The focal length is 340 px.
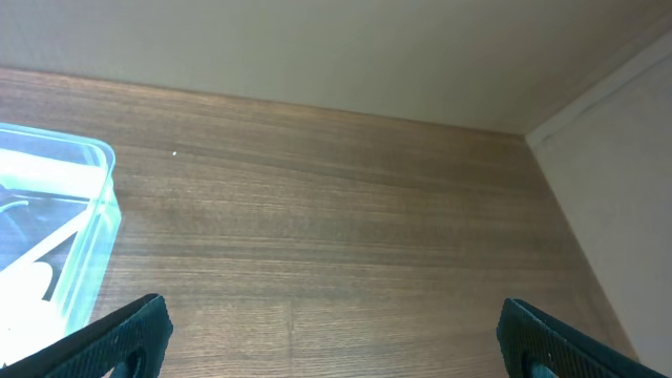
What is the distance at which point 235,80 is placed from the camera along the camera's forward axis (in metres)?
0.458

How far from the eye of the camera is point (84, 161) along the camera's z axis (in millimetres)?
290

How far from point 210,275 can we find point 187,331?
0.056 m

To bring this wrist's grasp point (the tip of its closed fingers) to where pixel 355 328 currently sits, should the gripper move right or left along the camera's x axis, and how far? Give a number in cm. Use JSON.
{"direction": "right", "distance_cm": 2.5}

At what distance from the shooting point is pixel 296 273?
0.379 m

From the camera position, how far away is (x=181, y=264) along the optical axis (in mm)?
345

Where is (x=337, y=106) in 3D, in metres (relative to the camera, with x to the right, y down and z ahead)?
(0.008, -0.126, 0.528)

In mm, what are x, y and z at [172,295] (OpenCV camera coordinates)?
(-155, 104, 328)

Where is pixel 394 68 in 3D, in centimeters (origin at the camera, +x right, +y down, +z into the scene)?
(8.6, -16.7, 47.6)

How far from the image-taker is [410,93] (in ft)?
1.714

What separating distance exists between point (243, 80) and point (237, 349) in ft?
1.084

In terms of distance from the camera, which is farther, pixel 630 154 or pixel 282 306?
pixel 630 154

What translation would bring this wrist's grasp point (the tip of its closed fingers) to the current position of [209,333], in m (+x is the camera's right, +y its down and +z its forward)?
(-0.117, 0.103, 0.227)

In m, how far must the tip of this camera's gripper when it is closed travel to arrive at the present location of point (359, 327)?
0.301

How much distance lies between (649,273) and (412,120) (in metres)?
0.403

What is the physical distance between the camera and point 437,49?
0.455m

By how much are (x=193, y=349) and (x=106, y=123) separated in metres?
0.279

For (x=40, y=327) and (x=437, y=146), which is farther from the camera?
(x=437, y=146)

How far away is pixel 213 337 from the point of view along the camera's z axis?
12.63 inches

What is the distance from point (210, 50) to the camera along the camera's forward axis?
412mm

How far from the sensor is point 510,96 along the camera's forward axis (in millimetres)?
557

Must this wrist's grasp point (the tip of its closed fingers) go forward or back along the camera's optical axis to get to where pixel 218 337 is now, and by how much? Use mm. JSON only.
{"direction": "forward", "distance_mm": 228}

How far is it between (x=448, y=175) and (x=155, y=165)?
415mm

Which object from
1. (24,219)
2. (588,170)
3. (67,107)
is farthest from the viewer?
(588,170)

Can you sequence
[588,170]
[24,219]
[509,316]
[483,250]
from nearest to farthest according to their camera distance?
[509,316], [24,219], [483,250], [588,170]

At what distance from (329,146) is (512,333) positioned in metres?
0.418

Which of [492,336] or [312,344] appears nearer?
[312,344]
